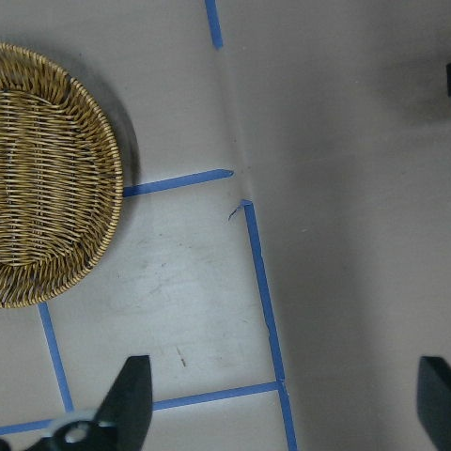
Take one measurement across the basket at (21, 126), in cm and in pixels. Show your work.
Physical span ~ 23.9 cm
Edges: (29, 51), (29, 304)
Span in the image = 304 - 51 = 253 px
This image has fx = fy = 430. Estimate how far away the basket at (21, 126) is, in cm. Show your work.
Distance = focal length * physical span / span in the image = 430 * 23.9 / 253 = 40.6 cm
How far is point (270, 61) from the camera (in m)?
0.43
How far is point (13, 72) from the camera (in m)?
0.41
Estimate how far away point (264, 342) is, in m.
0.47
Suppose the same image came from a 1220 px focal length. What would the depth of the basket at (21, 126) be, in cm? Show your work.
Distance = focal length * physical span / span in the image = 1220 * 23.9 / 253 = 115.2 cm
